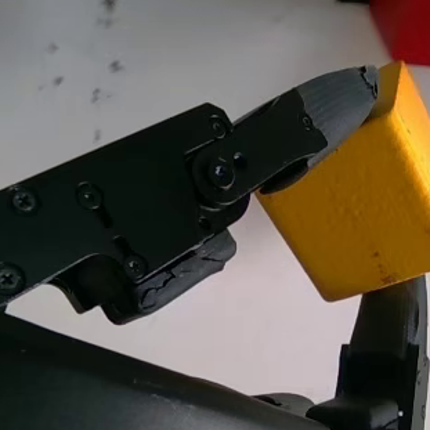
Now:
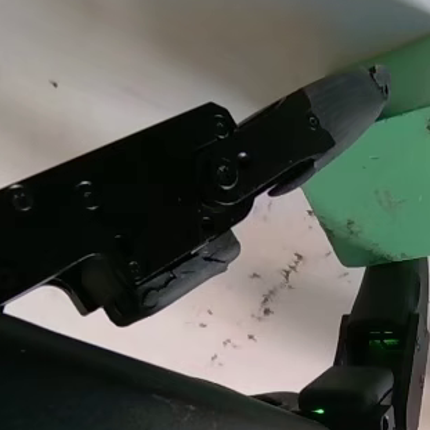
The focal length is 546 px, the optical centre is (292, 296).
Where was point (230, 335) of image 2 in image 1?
[92, 72]
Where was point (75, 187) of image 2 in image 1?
on the gripper
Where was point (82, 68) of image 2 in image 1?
out of view
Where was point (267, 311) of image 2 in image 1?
out of view
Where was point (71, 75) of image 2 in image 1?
out of view
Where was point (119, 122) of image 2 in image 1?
out of view
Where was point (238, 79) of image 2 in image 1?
out of view
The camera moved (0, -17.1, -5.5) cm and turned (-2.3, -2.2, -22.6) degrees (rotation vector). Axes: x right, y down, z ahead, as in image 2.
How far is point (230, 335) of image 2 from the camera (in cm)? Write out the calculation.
In image 1: (92, 72)
Lens distortion: small
With the camera's turn undone = (92, 72) rotated by (2.3, 2.2, 22.6) degrees = (217, -8)
Parallax in y = -8 - 335 = -343 px
Pixels from centre = -8 - 296 = -304 px
Depth = (focal length · move down - pixels from centre · move ahead) / parallax = (546 · (-17.1) - (-304) · (-5.5)) / (-343) = (-9336.6 - 1672) / (-343) = -11008.6 / (-343) = 32.1 cm
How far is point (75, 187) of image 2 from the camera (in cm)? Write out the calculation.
In image 1: it moves with the camera, so can't triangulate
Depth by eye ≈ 8.0 cm
